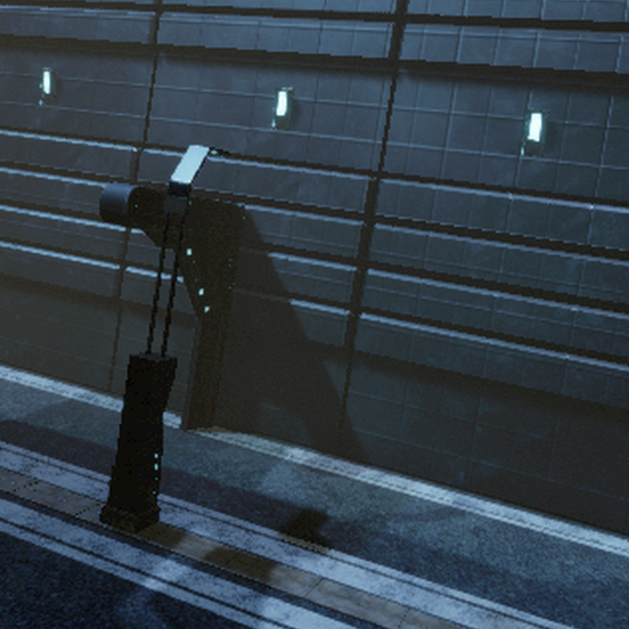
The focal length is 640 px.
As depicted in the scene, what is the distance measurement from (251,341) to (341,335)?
226 centimetres

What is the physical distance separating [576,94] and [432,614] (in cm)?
912

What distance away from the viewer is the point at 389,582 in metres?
9.12

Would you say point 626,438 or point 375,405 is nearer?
point 626,438

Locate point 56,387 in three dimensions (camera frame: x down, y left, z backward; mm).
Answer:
(1644, 6014, -16295)

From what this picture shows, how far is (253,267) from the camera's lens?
1414cm

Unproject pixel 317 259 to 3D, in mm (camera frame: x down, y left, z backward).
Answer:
(-1219, -135, -13711)

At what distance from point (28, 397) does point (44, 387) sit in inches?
34.8

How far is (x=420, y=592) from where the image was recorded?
8949 mm

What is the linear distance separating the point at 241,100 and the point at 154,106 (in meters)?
2.35

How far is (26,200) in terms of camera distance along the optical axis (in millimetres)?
16772

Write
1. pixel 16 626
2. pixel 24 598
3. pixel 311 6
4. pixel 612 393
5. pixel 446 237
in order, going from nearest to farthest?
pixel 16 626
pixel 24 598
pixel 612 393
pixel 446 237
pixel 311 6

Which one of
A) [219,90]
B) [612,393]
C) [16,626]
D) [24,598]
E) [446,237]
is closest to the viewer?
[16,626]

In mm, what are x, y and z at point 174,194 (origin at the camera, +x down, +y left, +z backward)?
(-1773, 1963, -9390)

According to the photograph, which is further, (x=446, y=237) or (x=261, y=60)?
(x=261, y=60)

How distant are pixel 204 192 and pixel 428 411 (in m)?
6.95

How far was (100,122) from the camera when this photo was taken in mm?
15957

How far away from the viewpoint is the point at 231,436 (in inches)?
562

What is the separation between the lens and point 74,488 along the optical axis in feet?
36.3

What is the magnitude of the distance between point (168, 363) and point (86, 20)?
34.4 feet

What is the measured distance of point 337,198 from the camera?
13.2 m

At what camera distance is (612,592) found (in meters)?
9.43

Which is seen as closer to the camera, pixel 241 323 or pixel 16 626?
pixel 16 626
